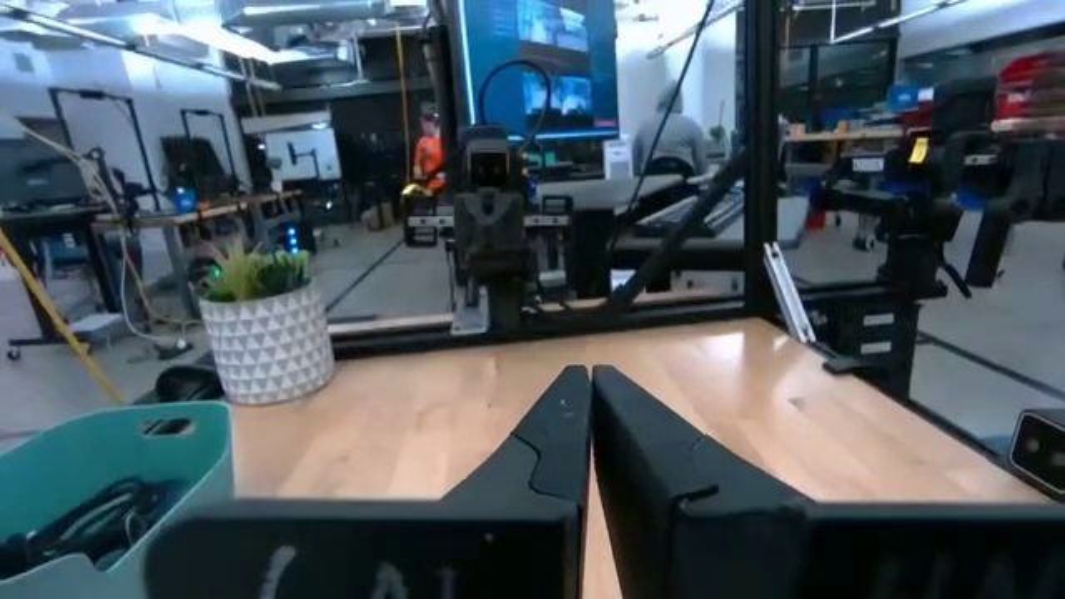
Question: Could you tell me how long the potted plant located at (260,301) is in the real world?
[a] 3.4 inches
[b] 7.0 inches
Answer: b

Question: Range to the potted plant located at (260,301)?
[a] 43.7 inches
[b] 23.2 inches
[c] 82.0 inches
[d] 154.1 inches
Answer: b

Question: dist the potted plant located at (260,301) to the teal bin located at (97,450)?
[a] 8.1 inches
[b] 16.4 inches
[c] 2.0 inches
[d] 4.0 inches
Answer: a

